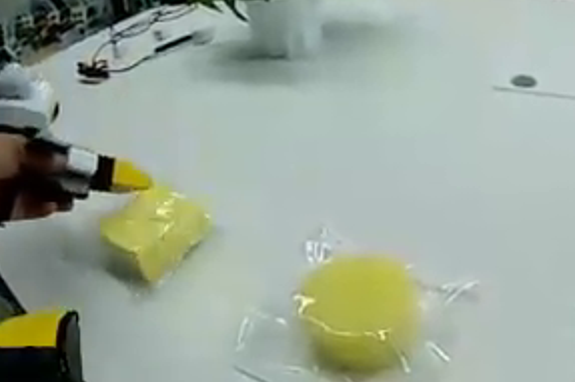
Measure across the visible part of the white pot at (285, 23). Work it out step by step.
Actual size ≈ 14.0 cm
Edges: (251, 33), (322, 19)
Size in pixels = √((322 - 251)² + (33 - 19)²) = 72 px
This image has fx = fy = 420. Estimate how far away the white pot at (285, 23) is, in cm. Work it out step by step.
Depth = focal length × actual size / size in pixels = 420 × 14.0 / 72 = 81.7 cm
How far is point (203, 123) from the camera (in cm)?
62.0
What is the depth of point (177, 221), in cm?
35.8
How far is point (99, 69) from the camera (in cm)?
98.8
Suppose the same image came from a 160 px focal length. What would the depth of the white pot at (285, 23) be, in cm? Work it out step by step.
Depth = focal length × actual size / size in pixels = 160 × 14.0 / 72 = 31.1 cm
